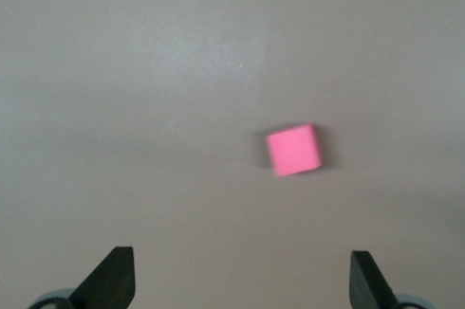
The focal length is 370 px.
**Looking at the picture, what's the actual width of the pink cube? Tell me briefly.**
roughly 0.068 metres

